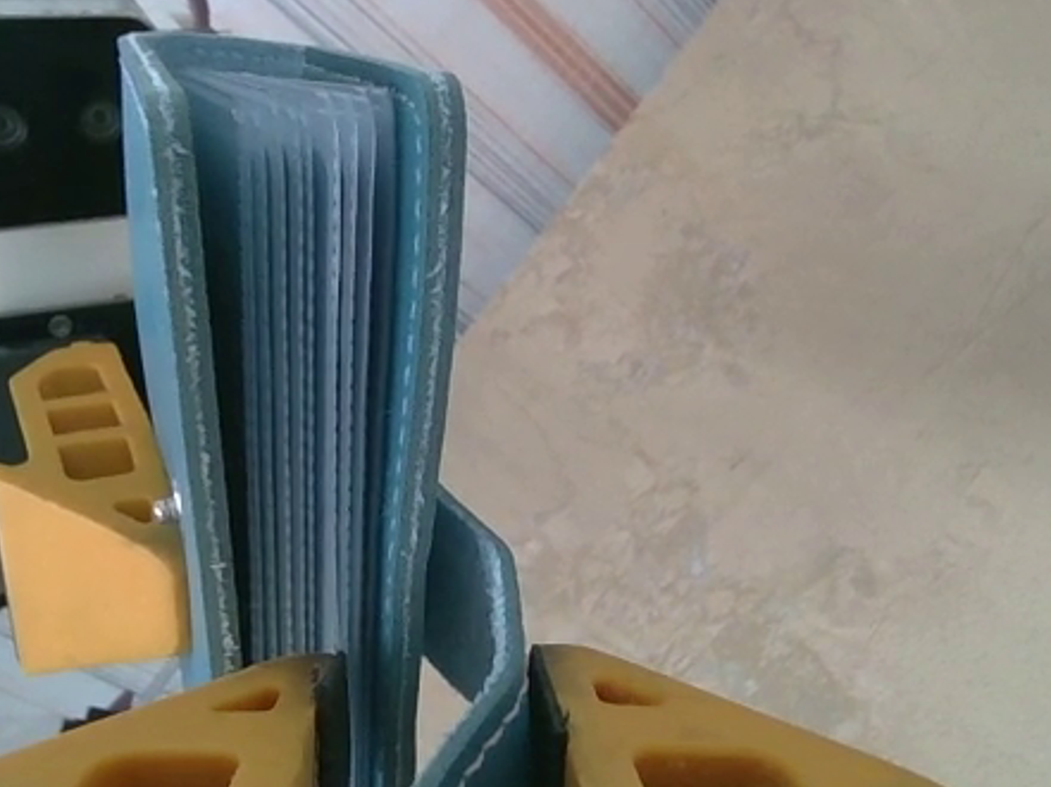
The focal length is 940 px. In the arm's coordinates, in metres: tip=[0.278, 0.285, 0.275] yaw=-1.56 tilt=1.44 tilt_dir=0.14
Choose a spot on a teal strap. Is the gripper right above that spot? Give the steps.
Teal strap: at (482, 609)
Where the gripper would land: (439, 690)
Error right in the image: about 0.009 m
Error up in the image: about 0.004 m
Image right, in the arm's axes = (cos(yaw), sin(yaw)) = (cos(-1.56), sin(-1.56)) = (0.011, -1.000)
Image up, in the arm's axes = (-sin(yaw), cos(yaw)) = (1.000, 0.011)
Move = error right * image right + error up * image up = 0.009 * (0.011, -1.000) + 0.004 * (1.000, 0.011) = (0.004, -0.009) m
Target = tip + move = (0.278, 0.285) + (0.004, -0.009) = (0.282, 0.276) m
Length of the move = sqrt(0.004^2 + (-0.009)^2) = 0.010 m
Lined up (within 0.02 m)? 0.010 < 0.02, so yes
